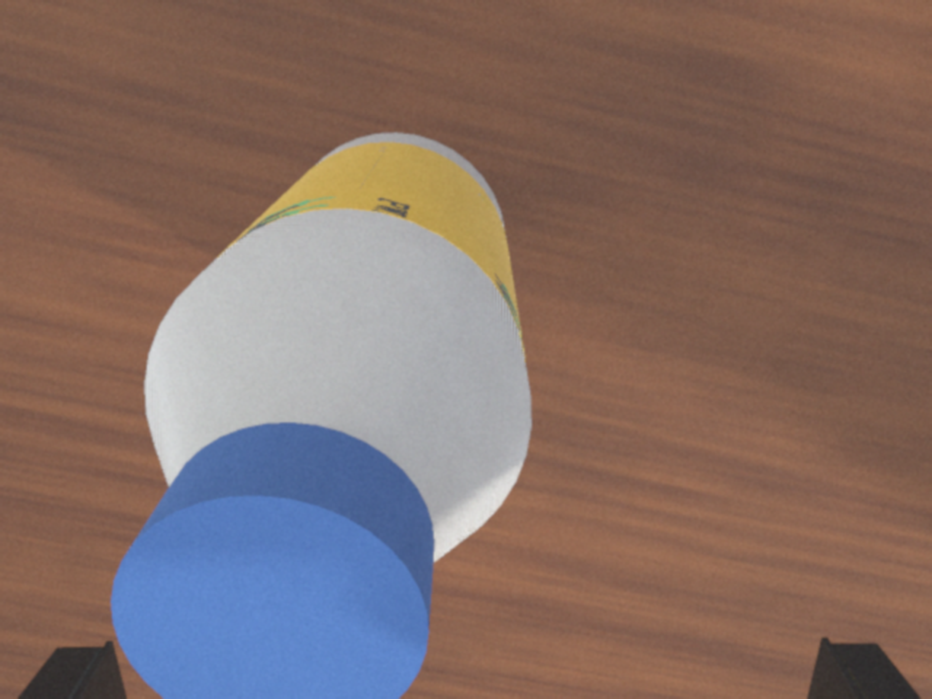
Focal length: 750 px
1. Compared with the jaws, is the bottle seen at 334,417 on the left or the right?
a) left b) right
a
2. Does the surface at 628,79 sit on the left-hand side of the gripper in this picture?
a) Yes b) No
b
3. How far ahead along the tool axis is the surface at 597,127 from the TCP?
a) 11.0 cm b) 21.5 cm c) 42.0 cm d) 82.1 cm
a
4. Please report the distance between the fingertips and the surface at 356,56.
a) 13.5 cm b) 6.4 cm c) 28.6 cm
a
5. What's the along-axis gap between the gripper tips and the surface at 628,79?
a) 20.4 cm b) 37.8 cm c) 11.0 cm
c
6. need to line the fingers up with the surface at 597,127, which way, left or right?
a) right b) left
a
